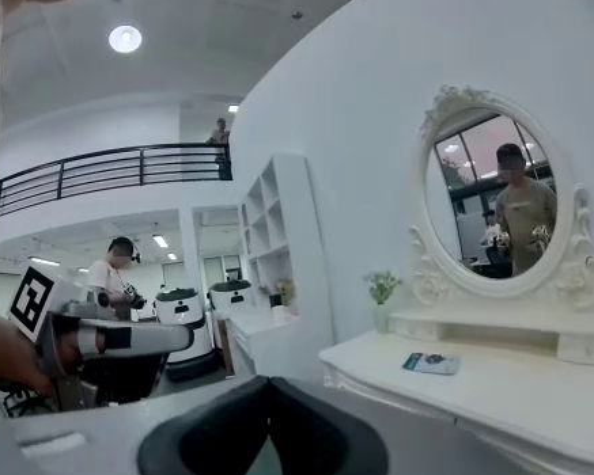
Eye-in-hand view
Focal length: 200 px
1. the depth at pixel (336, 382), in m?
Looks like 0.621 metres.
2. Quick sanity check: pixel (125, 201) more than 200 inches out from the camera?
no
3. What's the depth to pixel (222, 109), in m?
The depth is 4.151 metres.
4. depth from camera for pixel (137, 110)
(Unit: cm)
It's 325.9 centimetres away.
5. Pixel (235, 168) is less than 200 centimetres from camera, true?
no
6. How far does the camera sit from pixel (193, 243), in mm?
Around 3077 millimetres.
